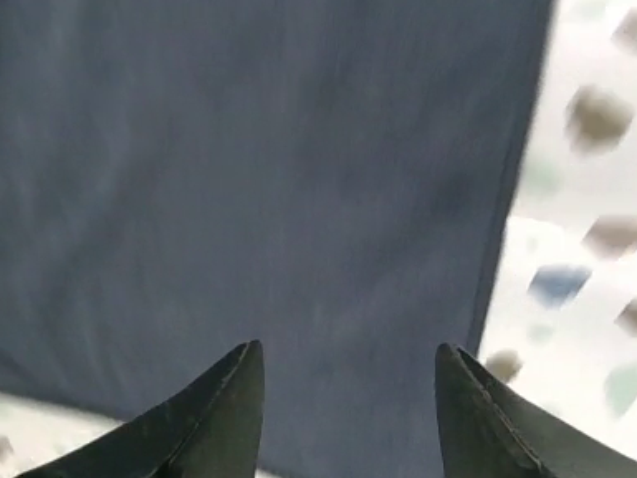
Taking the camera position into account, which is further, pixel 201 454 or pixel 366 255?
pixel 366 255

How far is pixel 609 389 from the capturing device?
227 millimetres

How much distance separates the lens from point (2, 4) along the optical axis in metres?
0.273

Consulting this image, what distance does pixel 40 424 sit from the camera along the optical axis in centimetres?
35.5

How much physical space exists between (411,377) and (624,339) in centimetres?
8.2

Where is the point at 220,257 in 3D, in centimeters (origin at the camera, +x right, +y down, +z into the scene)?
(-4.0, 0.8, 27.1)

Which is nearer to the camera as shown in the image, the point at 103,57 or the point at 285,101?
the point at 285,101

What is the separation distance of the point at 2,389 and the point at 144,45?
0.703 ft

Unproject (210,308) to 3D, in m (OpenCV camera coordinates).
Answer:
(-0.046, 0.030, 0.282)

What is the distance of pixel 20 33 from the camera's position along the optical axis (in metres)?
0.274

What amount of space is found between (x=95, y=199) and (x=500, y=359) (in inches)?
7.17

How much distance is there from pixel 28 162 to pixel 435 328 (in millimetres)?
192

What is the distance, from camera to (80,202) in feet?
0.955

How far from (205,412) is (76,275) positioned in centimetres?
22.6

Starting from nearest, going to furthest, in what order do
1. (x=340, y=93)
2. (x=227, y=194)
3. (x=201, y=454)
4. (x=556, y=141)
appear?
(x=201, y=454) < (x=556, y=141) < (x=340, y=93) < (x=227, y=194)

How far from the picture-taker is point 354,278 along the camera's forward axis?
0.250 meters

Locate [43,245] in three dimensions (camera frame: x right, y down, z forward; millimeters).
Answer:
(-127, 4, 308)

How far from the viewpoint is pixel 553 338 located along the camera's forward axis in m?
0.229

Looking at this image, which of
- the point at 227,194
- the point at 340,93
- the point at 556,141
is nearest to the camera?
the point at 556,141

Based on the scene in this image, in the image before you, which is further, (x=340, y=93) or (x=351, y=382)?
(x=351, y=382)

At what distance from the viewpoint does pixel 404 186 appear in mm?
231

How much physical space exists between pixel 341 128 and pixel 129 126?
9.1 centimetres

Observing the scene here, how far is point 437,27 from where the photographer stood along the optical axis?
21.1 centimetres
